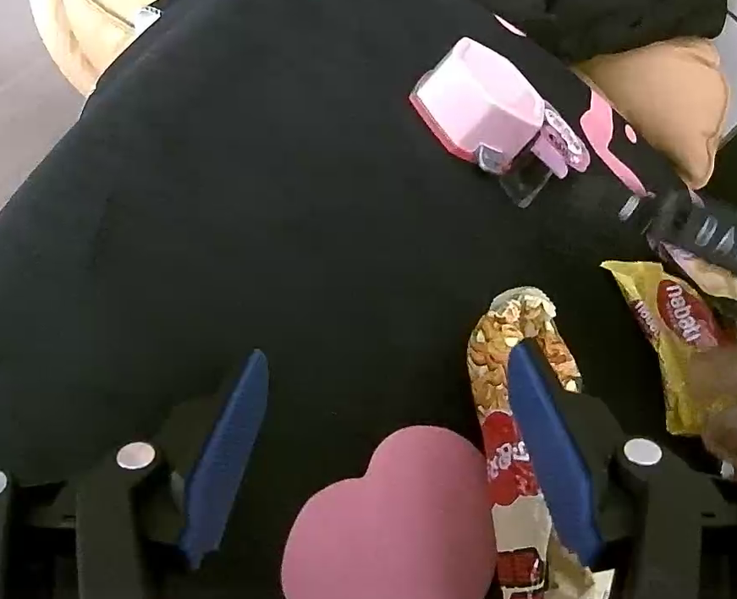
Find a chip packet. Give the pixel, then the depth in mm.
x=678, y=341, 241 mm

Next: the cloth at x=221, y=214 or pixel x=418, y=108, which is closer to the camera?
The cloth at x=221, y=214.

